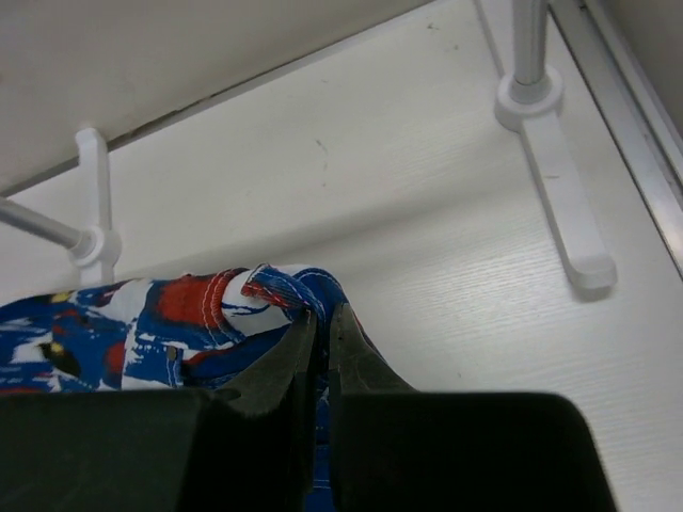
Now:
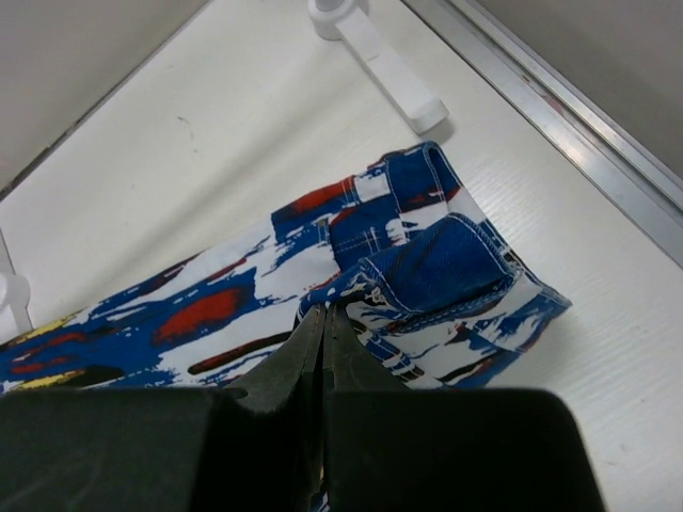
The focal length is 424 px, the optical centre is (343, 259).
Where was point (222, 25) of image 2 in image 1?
[393, 58]
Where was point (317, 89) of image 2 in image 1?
[474, 176]
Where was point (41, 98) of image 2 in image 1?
[188, 67]
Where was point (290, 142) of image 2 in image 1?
[426, 222]
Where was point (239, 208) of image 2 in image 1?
[349, 268]
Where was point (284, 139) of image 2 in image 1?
[420, 215]
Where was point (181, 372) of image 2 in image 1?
hidden
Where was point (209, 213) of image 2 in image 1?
[317, 259]
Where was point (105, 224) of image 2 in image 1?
[209, 219]
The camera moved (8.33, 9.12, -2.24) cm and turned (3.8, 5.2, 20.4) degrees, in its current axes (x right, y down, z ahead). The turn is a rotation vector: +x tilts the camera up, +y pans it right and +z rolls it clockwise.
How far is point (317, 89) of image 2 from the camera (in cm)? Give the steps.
Match in image 1: (474, 176)
Lens distortion: small
With the camera's turn undone = (474, 176) rotated by (-3.8, -5.2, -20.4) degrees = (401, 173)
Shift in x = 401 - 317 = 84 px
Pixels from centre = 401 - 343 = 58 px
Depth = (focal length · move right - pixels from centre · move ahead) / shift = (424 · 8.33 - 58 · (-2.24)) / 84 = (3531.92 - (-129.92)) / 84 = 3661.84 / 84 = 43.6 cm
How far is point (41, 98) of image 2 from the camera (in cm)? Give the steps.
Match in image 1: (188, 67)
Lens distortion: small
With the camera's turn undone = (188, 67) rotated by (-3.8, -5.2, -20.4) degrees = (93, 165)
Shift in y = 165 - 98 = 67 px
Pixels from centre = 165 - 259 = -94 px
Depth = (focal length · move down - pixels from centre · move ahead) / shift = (424 · 9.12 - (-94) · (-2.24)) / 67 = (3866.88 - 210.56) / 67 = 3656.32 / 67 = 54.6 cm
